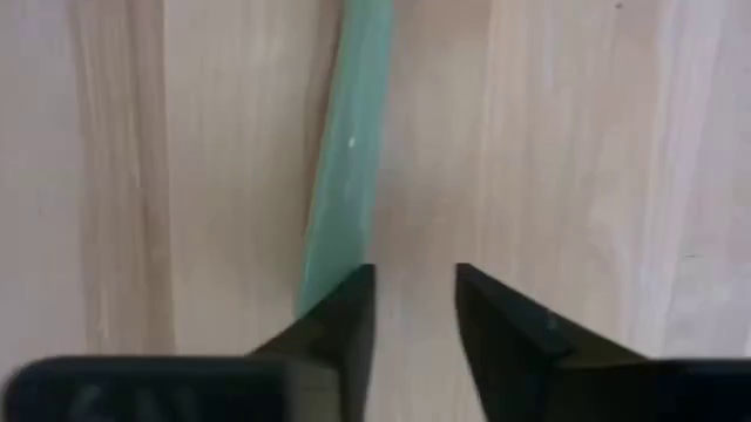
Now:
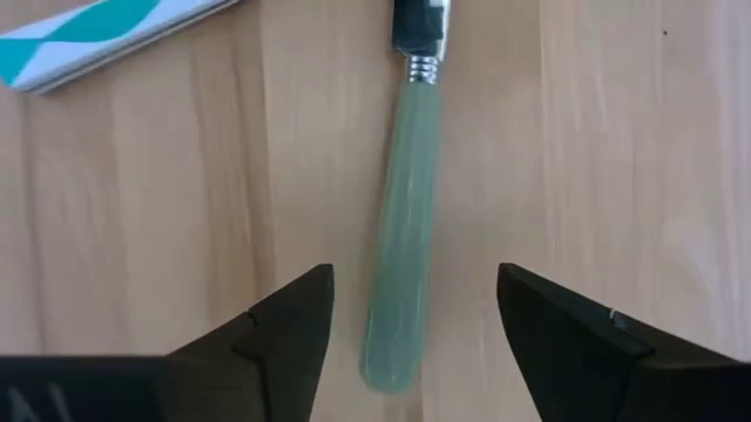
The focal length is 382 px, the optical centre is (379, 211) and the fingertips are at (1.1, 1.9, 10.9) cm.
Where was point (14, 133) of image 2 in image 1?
out of view
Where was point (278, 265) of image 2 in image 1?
[172, 229]
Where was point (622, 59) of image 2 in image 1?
[574, 27]
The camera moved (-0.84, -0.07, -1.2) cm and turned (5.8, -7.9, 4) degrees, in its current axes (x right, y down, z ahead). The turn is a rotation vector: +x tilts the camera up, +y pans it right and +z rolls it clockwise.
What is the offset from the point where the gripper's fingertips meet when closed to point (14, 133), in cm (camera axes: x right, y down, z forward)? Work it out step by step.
In image 1: out of view, so can't triangulate
Depth by eye ≈ 11.3 cm
Right of the camera = (x − centre x) × depth / focal length = (14 − 379) × 11.3 / 382 = -10.8 cm
Down from the camera = (y − centre y) × depth / focal length = (133 − 211) × 11.3 / 382 = -2.3 cm
From the fingertips = (right, down, depth) − fingertips = (-10.8, -2.3, 11.3) − (1.1, 1.9, 10.9) = (-11.9, -4.2, 0.4) cm
Is that point where the fingertips would close? no
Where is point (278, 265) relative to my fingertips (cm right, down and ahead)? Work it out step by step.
In image 1: (172, 229)
Lens distortion: small
With the camera's turn undone = (172, 229) rotated by (-5.8, 7.9, -4) degrees = (237, 278)
Disparity in x = 237 − 278 = -41 px
Pixels from centre = 237 − 379 = -142 px
Depth = (focal length × move right − pixels from centre × move ahead) / disparity = (382 × (-0.84) − (-142) × (-1.2)) / (-41) = (-320.88 − 170.4) / (-41) = -491.28 / (-41) = 12.0 cm
Right of the camera = (x − centre x) × depth / focal length = (278 − 379) × 12.0 / 382 = -3.2 cm
Down from the camera = (y − centre y) × depth / focal length = (265 − 211) × 12.0 / 382 = 1.7 cm
From the fingertips = (right, down, depth) − fingertips = (-3.2, 1.7, 12.0) − (1.1, 1.9, 10.9) = (-4.3, -0.2, 1.1) cm
Is that point where the fingertips would close? maybe
